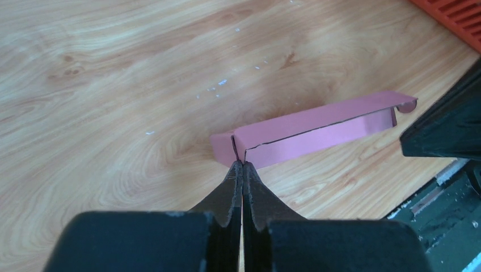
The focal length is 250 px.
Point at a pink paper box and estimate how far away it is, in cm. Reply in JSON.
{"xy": [274, 140], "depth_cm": 13.8}
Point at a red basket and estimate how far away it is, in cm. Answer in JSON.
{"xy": [456, 13], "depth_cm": 28.3}
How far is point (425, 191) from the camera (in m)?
0.29
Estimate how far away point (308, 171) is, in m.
0.25
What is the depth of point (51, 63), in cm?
19.0
